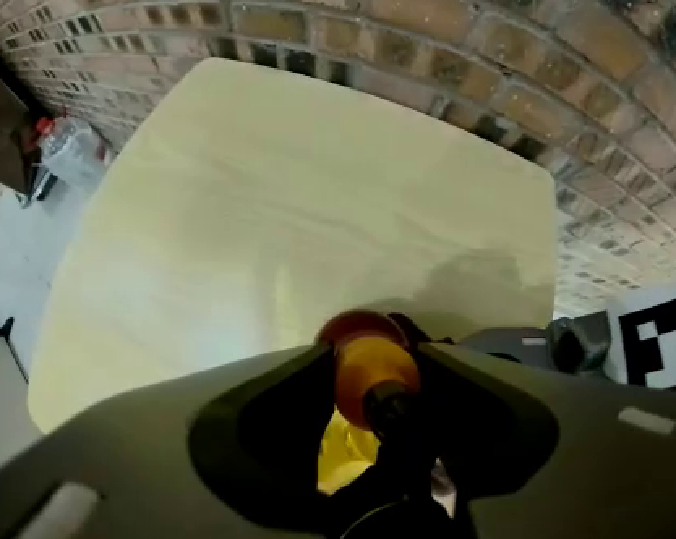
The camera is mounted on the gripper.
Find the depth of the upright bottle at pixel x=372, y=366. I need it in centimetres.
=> 9.3 cm
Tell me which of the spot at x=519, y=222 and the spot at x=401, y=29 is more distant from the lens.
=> the spot at x=519, y=222
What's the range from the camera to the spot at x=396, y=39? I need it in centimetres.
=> 19.8 cm
